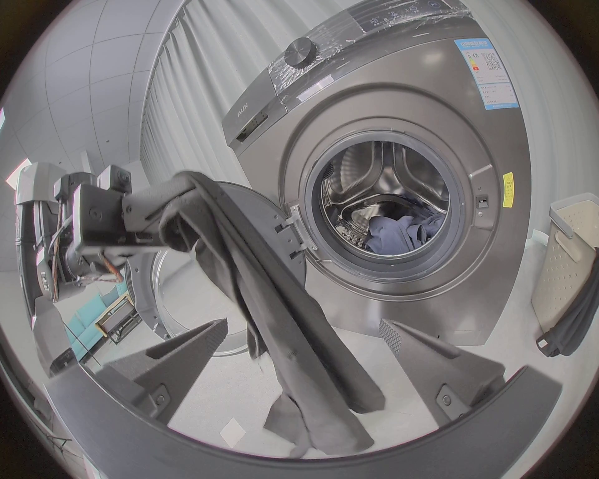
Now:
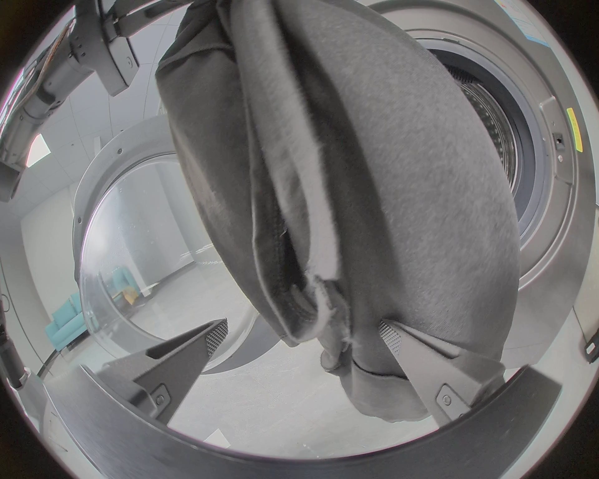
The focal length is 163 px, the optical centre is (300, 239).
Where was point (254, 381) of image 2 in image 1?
[267, 360]
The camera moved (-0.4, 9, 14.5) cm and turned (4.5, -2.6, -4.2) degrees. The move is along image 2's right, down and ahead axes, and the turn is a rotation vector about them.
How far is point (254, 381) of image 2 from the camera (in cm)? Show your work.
In image 1: (267, 360)
Lens distortion: too large to triangulate
Depth by eye ~ 42.3 cm
